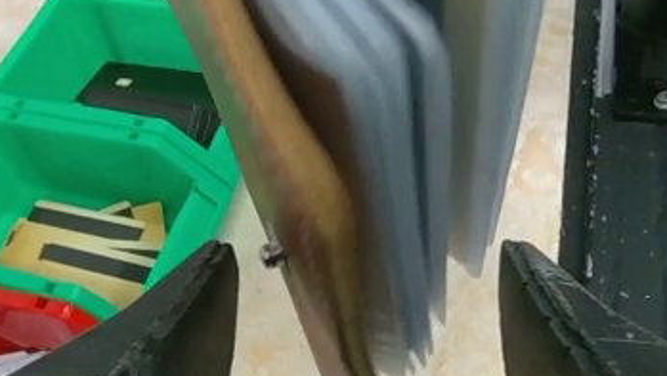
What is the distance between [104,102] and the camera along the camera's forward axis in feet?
2.041

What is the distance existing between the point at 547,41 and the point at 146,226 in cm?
33.5

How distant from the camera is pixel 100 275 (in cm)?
54.4

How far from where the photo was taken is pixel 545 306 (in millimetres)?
110

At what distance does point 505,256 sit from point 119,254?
0.446m

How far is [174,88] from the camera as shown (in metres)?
0.632

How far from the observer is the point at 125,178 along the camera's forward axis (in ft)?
1.837

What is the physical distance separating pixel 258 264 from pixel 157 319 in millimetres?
448

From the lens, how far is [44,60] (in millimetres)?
606

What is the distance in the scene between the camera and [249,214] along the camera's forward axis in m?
0.573

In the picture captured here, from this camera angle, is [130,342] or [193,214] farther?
[193,214]

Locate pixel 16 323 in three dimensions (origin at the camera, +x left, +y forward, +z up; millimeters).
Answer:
(182, 485, -78)

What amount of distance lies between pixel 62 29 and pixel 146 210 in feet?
0.526

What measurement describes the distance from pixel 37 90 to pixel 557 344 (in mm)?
562

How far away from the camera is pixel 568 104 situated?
1.971 ft

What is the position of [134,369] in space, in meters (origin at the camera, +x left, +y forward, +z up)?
(0.021, 0.091, -0.019)

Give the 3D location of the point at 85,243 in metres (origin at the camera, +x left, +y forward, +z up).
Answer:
(0.166, 0.560, -0.037)

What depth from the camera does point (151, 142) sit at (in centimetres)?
52.3

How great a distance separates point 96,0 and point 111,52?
0.049 meters
